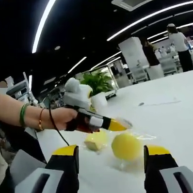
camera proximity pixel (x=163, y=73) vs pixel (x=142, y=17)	Pixel (x=163, y=73)
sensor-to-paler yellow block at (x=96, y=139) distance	379 mm
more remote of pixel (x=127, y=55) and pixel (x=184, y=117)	Pixel (x=127, y=55)
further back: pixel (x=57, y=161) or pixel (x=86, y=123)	Pixel (x=86, y=123)
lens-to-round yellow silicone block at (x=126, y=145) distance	234 mm
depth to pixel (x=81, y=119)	255 mm
